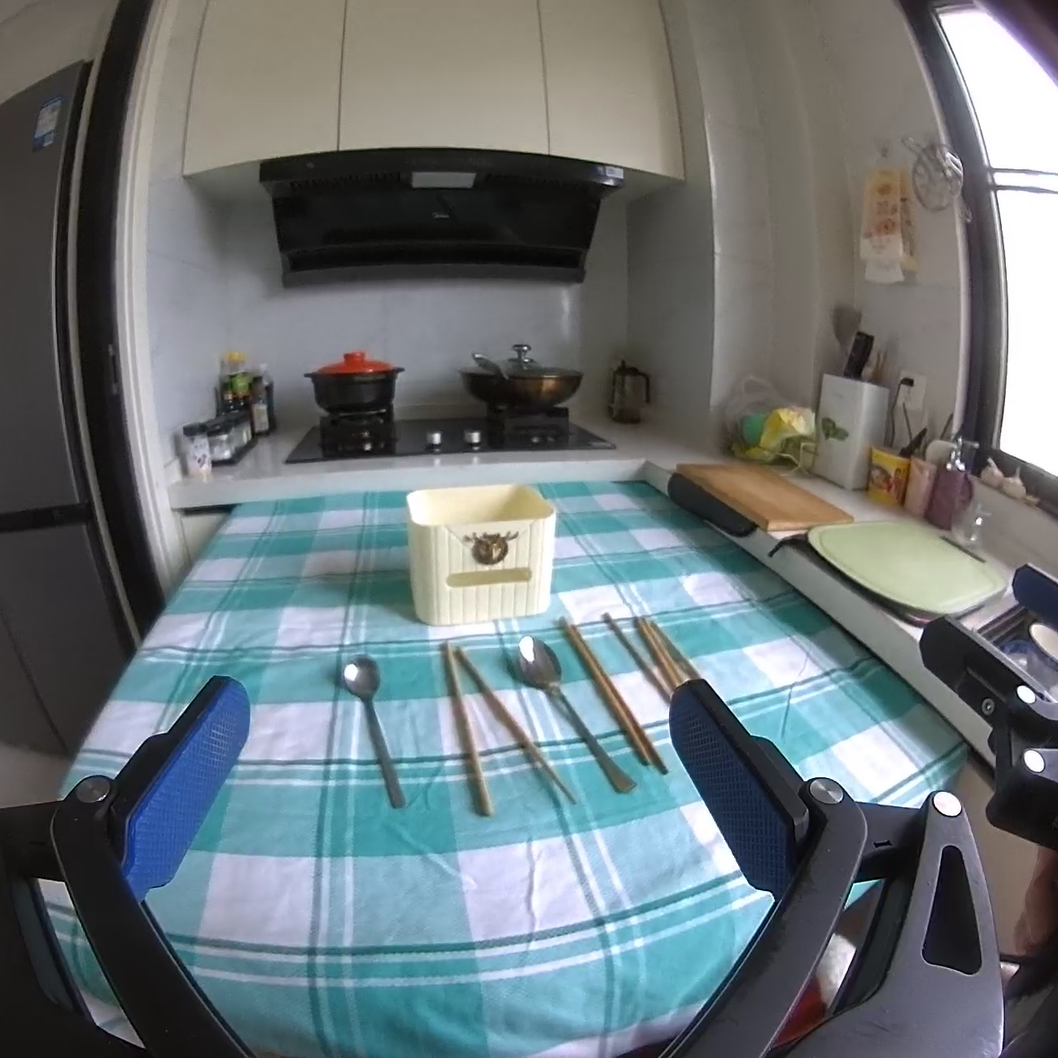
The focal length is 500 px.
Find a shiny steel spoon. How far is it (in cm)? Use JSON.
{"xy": [359, 674], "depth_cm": 46.8}
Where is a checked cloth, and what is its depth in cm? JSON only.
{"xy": [340, 924], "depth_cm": 24.2}
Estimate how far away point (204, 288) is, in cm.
109.8
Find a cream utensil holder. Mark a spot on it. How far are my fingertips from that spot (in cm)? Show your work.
Where the fingertips would meet: pixel (455, 670), depth ≈ 13.1 cm
Cream utensil holder: pixel (481, 545), depth ≈ 54.3 cm
Forward = object depth − fingertip depth = 54.3 − 13.1 = 41.2 cm
Right of the fingertips ≈ 2.7 cm
Down from the fingertips ≈ -2.7 cm
Straight-line distance = √(forward² + right² + down²) = √(41.2² + 2.7² + (-2.7)²) = 41.4 cm
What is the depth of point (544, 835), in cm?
31.3
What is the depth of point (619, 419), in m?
1.478
